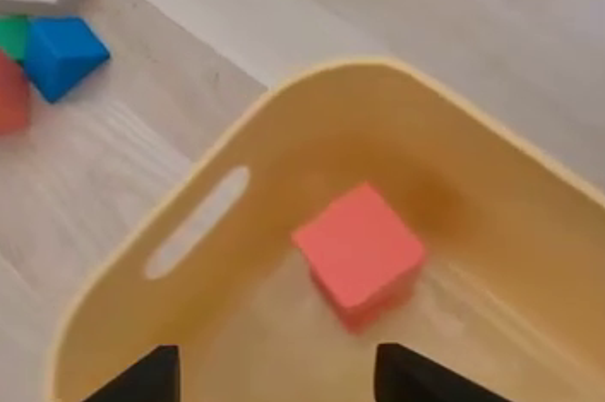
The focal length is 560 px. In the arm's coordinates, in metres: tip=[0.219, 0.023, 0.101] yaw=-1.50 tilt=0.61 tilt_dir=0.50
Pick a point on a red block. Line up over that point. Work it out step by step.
Red block: at (359, 243)
Going straight down, the gripper lands at: (331, 371)
Gap right in the picture ≈ 0.014 m
Gap up in the picture ≈ 0.039 m
Picture right, in the arm's axes = (cos(yaw), sin(yaw)) = (cos(-1.50), sin(-1.50)) = (0.071, -0.997)
Picture up, in the arm's axes = (-sin(yaw), cos(yaw)) = (0.997, 0.071)
Move = gap right × picture right + gap up × picture up = 0.014 × (0.071, -0.997) + 0.039 × (0.997, 0.071) = (0.040, -0.011) m
Target = tip + move = (0.219, 0.023) + (0.040, -0.011) = (0.259, 0.012) m
Length of the move = √(0.040² + (-0.011)²) = 0.041 m
Already lined up (within 0.02 m)? 0.041 ≥ 0.02, so no
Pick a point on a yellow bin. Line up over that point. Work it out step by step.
Yellow bin: at (564, 308)
Going straight down, the gripper lands at: (331, 371)
Gap right in the picture ≈ 0.078 m
Gap up in the picture ≈ 0.021 m
Picture right, in the arm's axes = (cos(yaw), sin(yaw)) = (cos(-1.50), sin(-1.50)) = (0.071, -0.997)
Picture up, in the arm's axes = (-sin(yaw), cos(yaw)) = (0.997, 0.071)
Move = gap right × picture right + gap up × picture up = 0.078 × (0.071, -0.997) + 0.021 × (0.997, 0.071) = (0.026, -0.076) m
Target = tip + move = (0.219, 0.023) + (0.026, -0.076) = (0.245, -0.053) m
Length of the move = √(0.026² + (-0.076)²) = 0.080 m
Already lined up (within 0.02 m)? 0.080 ≥ 0.02, so no
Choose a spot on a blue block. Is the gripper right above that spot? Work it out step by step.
Blue block: at (65, 48)
Going straight down, the gripper lands at: (331, 371)
Gap right in the picture ≈ -0.117 m
Gap up in the picture ≈ 0.151 m
Picture right, in the arm's axes = (cos(yaw), sin(yaw)) = (cos(-1.50), sin(-1.50)) = (0.071, -0.997)
Picture up, in the arm's axes = (-sin(yaw), cos(yaw)) = (0.997, 0.071)
Move = gap right × picture right + gap up × picture up = -0.117 × (0.071, -0.997) + 0.151 × (0.997, 0.071) = (0.142, 0.127) m
Target = tip + move = (0.219, 0.023) + (0.142, 0.127) = (0.361, 0.150) m
Length of the move = √(0.142² + 0.127²) = 0.191 m
Lined up (within 0.02 m)? 0.191 ≥ 0.02, so no
